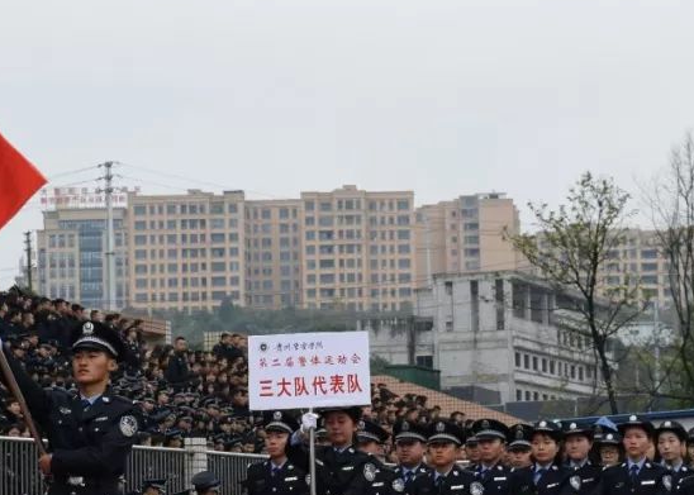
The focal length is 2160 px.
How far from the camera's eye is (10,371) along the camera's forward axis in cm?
1154

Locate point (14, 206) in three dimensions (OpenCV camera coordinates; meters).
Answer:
(-2.05, -0.25, 13.30)

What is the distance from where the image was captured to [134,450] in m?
28.8

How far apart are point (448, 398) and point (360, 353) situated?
3873 cm

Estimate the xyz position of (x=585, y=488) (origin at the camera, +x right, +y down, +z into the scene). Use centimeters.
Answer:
(188, 189, 1693)

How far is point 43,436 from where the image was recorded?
486 inches

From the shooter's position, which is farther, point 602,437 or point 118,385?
point 118,385

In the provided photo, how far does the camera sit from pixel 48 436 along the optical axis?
12.1m

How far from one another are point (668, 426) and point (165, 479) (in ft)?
43.9

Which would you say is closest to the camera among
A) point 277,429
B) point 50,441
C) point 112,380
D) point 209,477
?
point 50,441

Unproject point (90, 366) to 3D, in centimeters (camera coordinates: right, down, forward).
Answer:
(-144, 67, 1213)

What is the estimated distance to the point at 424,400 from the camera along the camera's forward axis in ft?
149

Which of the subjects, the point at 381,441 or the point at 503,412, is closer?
the point at 381,441

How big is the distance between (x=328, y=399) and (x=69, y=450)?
291 inches

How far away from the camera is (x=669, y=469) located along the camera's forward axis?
55.6 ft

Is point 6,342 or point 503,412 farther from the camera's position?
point 503,412

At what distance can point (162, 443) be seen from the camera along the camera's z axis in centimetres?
3030

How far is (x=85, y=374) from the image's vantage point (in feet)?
39.8

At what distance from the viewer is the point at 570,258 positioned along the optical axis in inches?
2054

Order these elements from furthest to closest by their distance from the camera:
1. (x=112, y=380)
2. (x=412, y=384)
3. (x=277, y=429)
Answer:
1. (x=412, y=384)
2. (x=112, y=380)
3. (x=277, y=429)

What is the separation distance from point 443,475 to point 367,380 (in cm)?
150

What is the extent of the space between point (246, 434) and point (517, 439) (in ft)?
54.7

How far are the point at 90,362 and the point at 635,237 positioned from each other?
5336 centimetres
